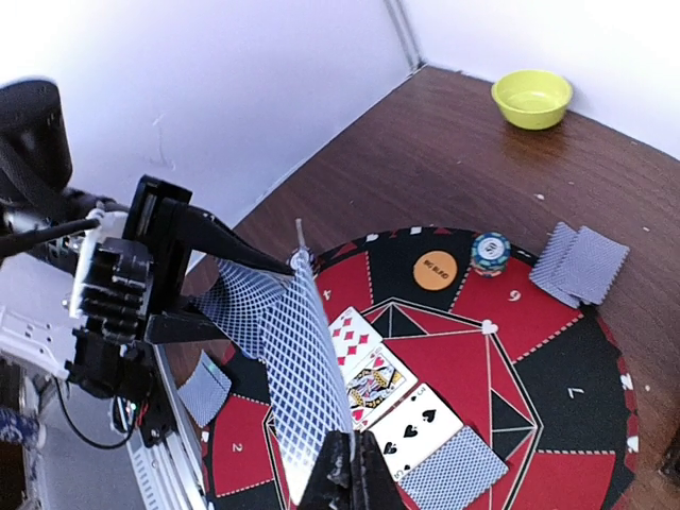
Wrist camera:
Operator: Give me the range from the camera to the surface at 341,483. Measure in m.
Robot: 0.068 m.
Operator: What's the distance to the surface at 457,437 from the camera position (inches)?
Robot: 11.3 in.
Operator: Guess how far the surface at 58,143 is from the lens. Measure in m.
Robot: 0.152 m.
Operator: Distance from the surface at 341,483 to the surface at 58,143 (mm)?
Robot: 212 mm.
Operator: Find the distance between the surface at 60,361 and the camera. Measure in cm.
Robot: 33.1 cm.
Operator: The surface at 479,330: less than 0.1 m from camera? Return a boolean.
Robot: False
